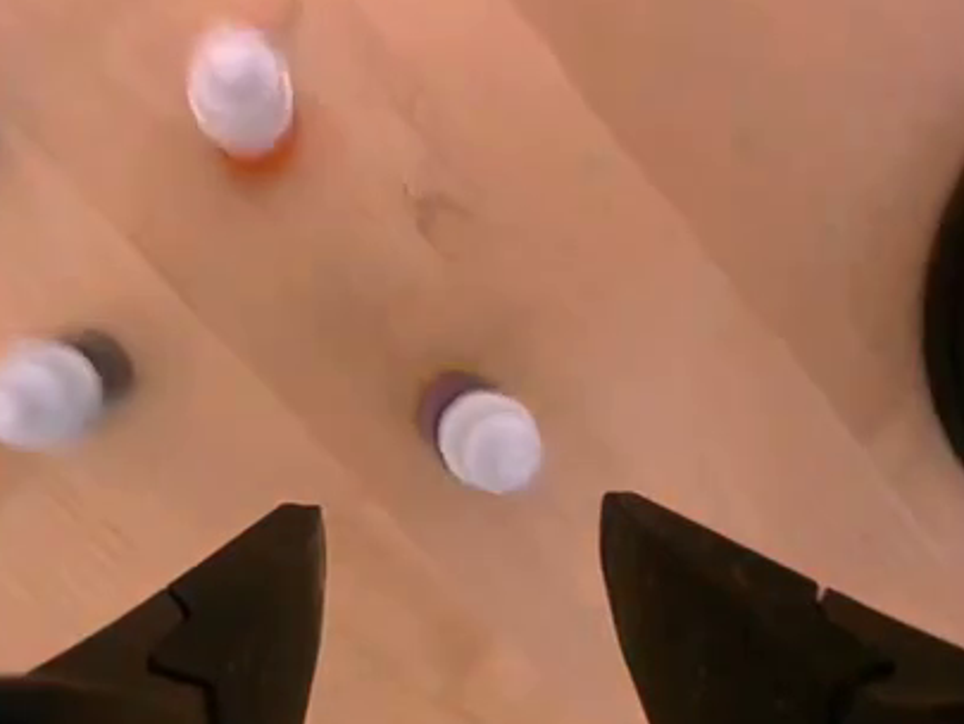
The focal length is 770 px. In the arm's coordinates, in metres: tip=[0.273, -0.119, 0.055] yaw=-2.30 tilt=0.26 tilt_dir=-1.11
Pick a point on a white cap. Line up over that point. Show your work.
White cap: at (486, 429)
Going straight down, the gripper lands at: (409, 438)
Error right in the image ≈ 0.011 m
Error up in the image ≈ 0.007 m
Image right, in the arm's axes = (cos(yaw), sin(yaw)) = (cos(-2.30), sin(-2.30)) = (-0.666, -0.746)
Image up, in the arm's axes = (-sin(yaw), cos(yaw)) = (0.746, -0.666)
Move = error right × image right + error up × image up = 0.011 × (-0.666, -0.746) + 0.007 × (0.746, -0.666) = (-0.002, -0.013) m
Goal = tip + move = (0.273, -0.119) + (-0.002, -0.013) = (0.271, -0.132) m
Length of the move = √((-0.002)² + (-0.013)²) = 0.013 m
Already lined up (within 0.02 m)? 0.013 < 0.02, so yes
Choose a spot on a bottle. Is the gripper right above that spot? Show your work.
Bottle: at (46, 389)
Going straight down, the gripper lands at: (409, 438)
Error right in the image ≈ -0.066 m
Error up in the image ≈ 0.016 m
Image right, in the arm's axes = (cos(yaw), sin(yaw)) = (cos(-2.30), sin(-2.30)) = (-0.666, -0.746)
Image up, in the arm's axes = (-sin(yaw), cos(yaw)) = (0.746, -0.666)
Move = error right × image right + error up × image up = -0.066 × (-0.666, -0.746) + 0.016 × (0.746, -0.666) = (0.056, 0.039) m
Goal = tip + move = (0.273, -0.119) + (0.056, 0.039) = (0.329, -0.080) m
Length of the move = √(0.056² + 0.039²) = 0.068 m
Lined up (within 0.02 m)? 0.068 ≥ 0.02, so no
